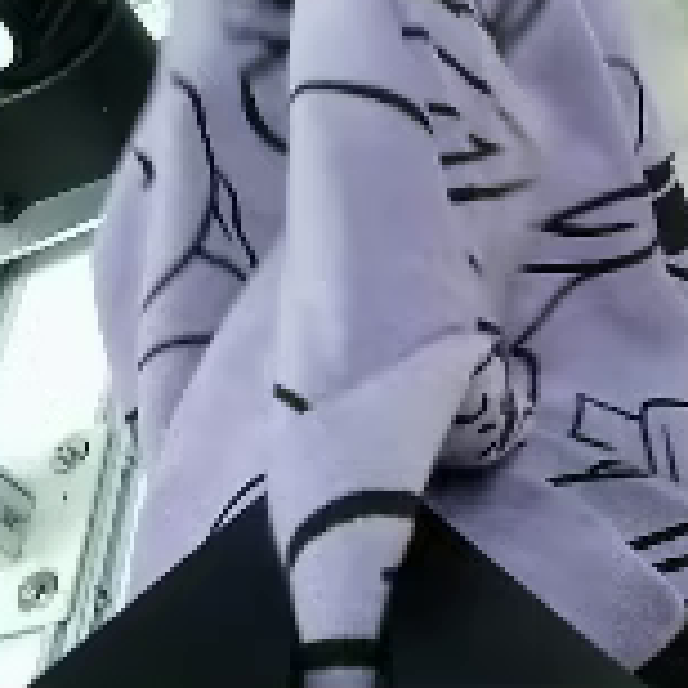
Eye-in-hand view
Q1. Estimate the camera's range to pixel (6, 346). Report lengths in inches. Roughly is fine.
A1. Approximately 24 inches.

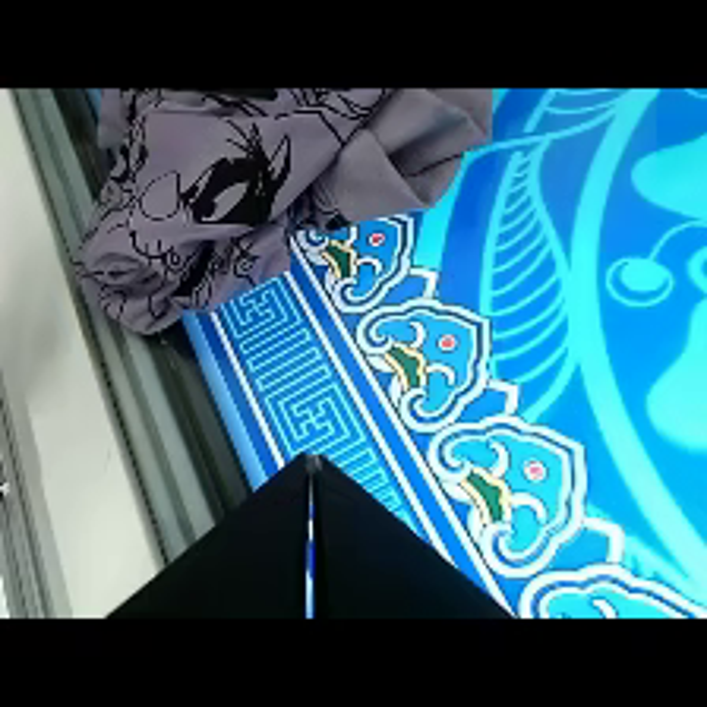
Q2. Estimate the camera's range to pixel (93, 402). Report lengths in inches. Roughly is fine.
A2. Approximately 21 inches.

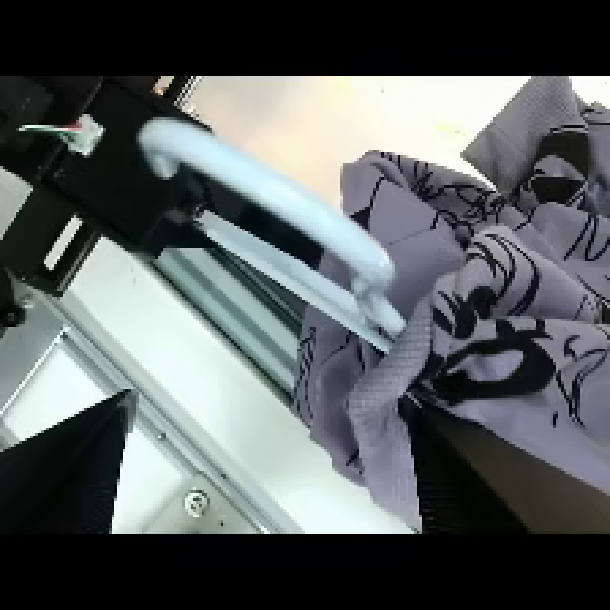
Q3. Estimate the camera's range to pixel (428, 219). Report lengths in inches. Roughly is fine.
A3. Approximately 16 inches.

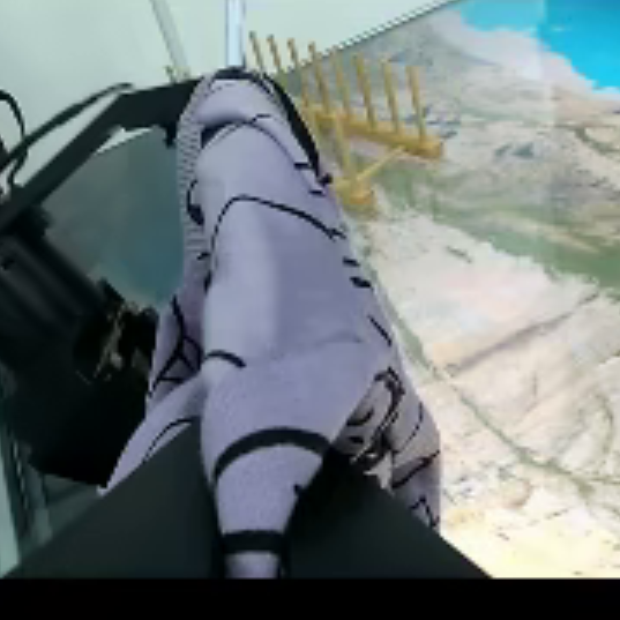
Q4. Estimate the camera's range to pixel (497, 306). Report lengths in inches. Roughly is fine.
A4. Approximately 26 inches.

